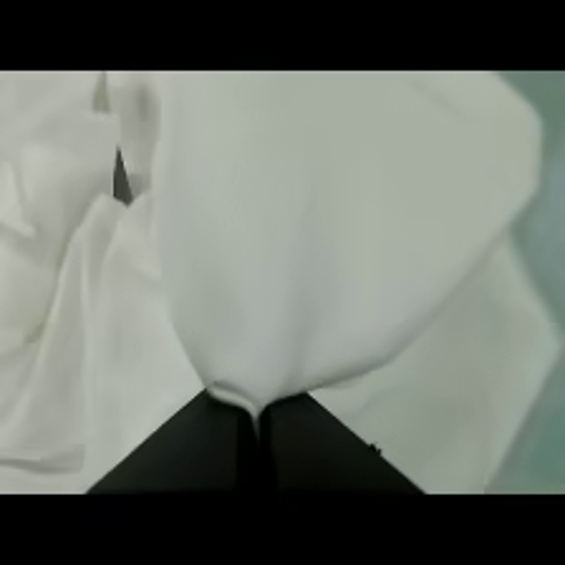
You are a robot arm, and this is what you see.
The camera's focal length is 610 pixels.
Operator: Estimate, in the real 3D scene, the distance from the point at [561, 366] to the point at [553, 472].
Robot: I'd say 5.4 cm.
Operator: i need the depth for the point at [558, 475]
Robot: That's 30.6 cm.
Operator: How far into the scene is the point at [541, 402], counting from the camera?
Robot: The point at [541, 402] sits about 30.2 cm away.
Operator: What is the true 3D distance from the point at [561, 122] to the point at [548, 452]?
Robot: I'd say 16.5 cm.
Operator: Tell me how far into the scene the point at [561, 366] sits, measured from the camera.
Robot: About 30.3 cm.
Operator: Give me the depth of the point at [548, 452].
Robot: 30.5 cm.
